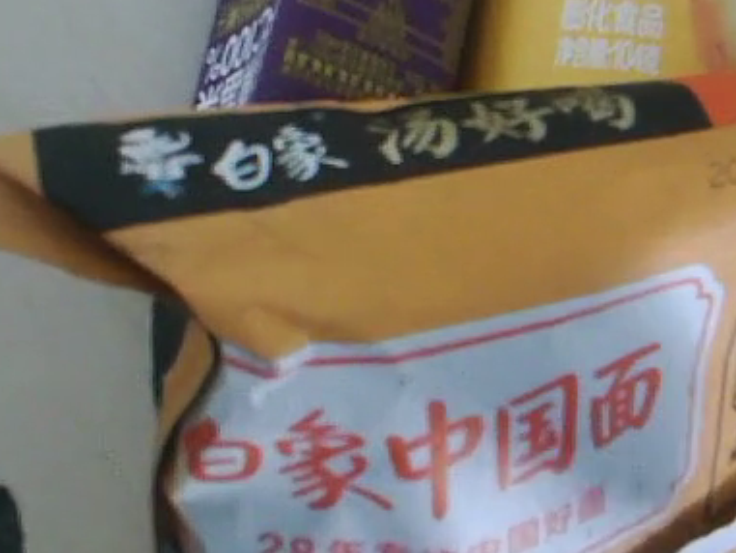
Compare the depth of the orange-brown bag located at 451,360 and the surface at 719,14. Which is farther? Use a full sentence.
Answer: Of the orange-brown bag located at 451,360 and the surface at 719,14, the one with the larger depth is the surface at 719,14.
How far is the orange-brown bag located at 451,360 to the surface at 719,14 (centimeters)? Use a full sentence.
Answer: The real-world distance between the orange-brown bag located at 451,360 and the surface at 719,14 is approximately 8.8 cm.
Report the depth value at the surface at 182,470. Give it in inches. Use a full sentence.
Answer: The camera is separated from the surface at 182,470 by 4.1 in.
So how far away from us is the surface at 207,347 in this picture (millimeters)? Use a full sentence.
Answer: Looking through the camera, the surface at 207,347 is about 96 mm away.
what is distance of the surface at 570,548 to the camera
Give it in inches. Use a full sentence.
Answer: The range from the camera to the surface at 570,548 is 4.5 in.
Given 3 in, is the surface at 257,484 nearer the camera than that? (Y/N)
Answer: N
